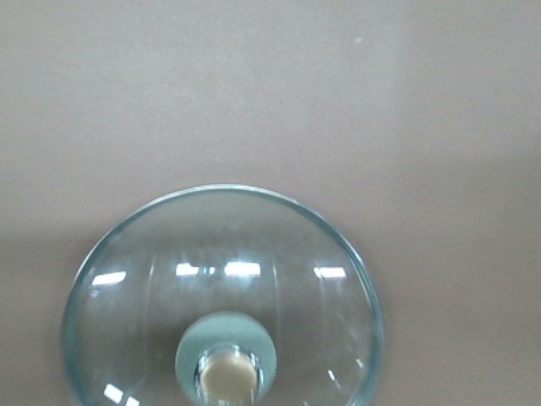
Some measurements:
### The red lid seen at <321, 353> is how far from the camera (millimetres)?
no red lid in view

### Given 500 millimetres, is the lid seen at <223, 337> nearer the camera than that? Answer yes or no.
yes

